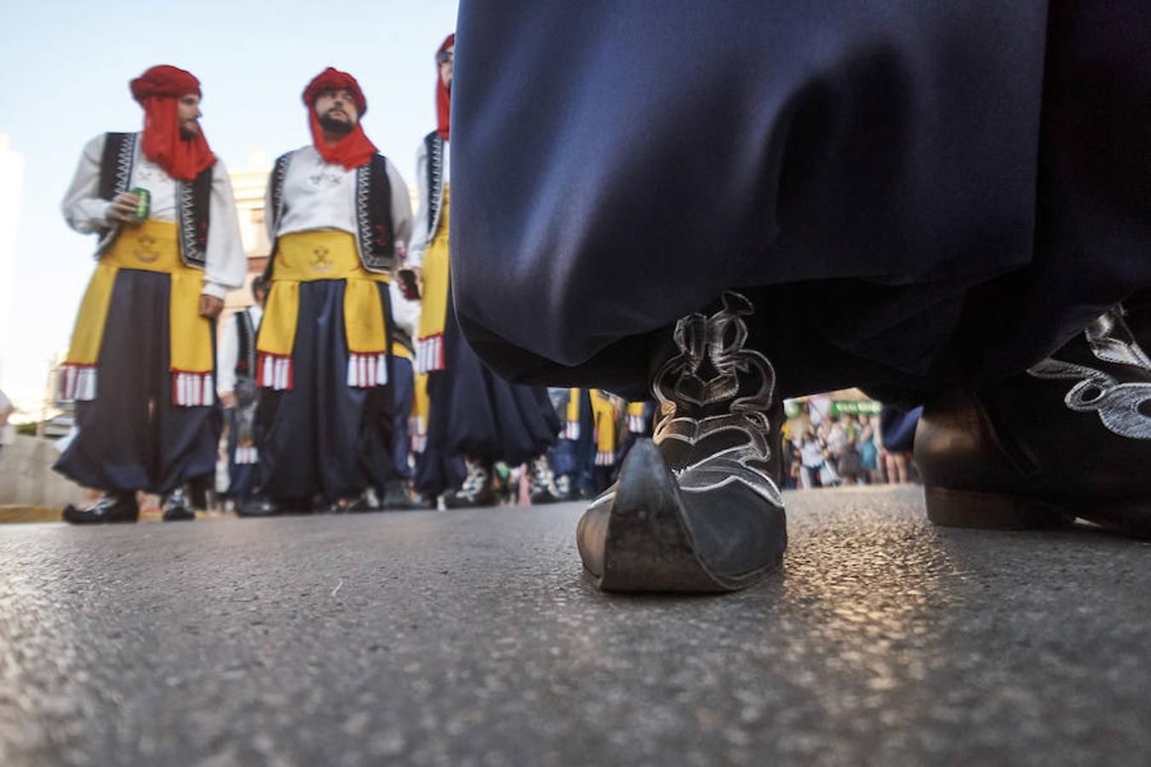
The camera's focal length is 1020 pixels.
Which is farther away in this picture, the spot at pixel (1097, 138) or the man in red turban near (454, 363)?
the man in red turban near (454, 363)
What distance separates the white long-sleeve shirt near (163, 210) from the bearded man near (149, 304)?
0.37 meters
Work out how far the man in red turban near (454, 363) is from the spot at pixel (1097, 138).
3.10 meters
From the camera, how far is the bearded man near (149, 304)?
3.70 meters
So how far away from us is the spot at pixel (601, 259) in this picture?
1.14 meters
